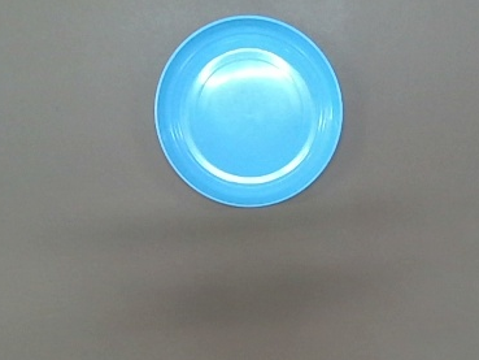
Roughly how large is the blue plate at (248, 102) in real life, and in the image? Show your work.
Physical size ~ 19.6 cm
Edges: (181, 44), (314, 177)
Apparent size = sqrt((314 - 181)**2 + (177 - 44)**2) = 188 px
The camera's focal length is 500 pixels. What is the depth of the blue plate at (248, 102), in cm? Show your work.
Depth = focal length * physical size / apparent size = 500 * 19.6 / 188 = 52.1 cm
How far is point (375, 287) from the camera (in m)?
0.59
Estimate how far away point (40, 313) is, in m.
0.60
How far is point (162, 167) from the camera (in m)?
0.56
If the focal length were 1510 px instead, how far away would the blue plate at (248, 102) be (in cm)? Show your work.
Depth = focal length * physical size / apparent size = 1510 * 19.6 / 188 = 157.4 cm
